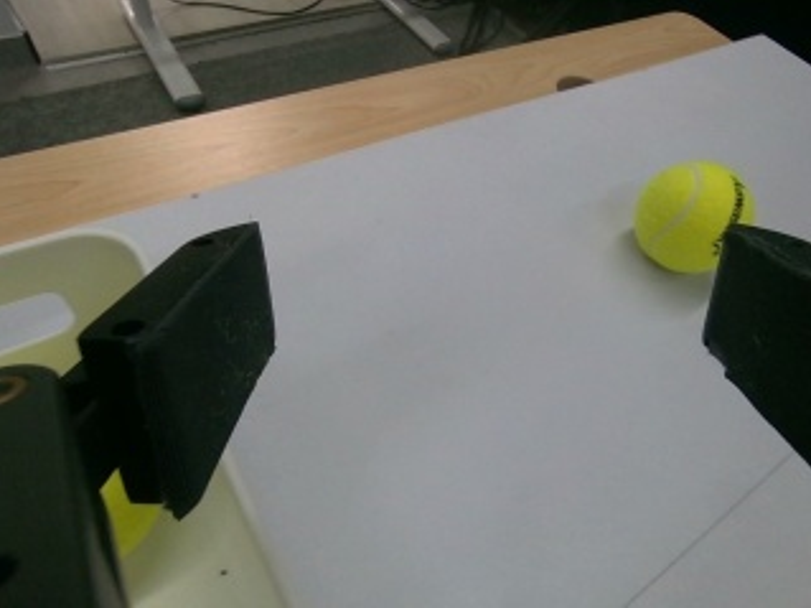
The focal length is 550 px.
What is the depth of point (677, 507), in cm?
25.3
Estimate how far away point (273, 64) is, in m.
1.594
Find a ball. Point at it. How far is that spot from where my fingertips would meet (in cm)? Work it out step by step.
Where the fingertips would meet: pixel (479, 278), depth ≈ 10.8 cm
Ball: pixel (692, 214), depth ≈ 30.3 cm
Forward = object depth − fingertip depth = 30.3 − 10.8 = 19.5 cm
Right of the fingertips ≈ 12.6 cm
Down from the fingertips ≈ -4.4 cm
Total distance = √(forward² + right² + down²) = √(19.5² + 12.6² + (-4.4)²) = 23.6 cm
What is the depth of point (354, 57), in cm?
169.1
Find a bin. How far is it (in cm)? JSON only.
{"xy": [31, 316], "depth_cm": 26.1}
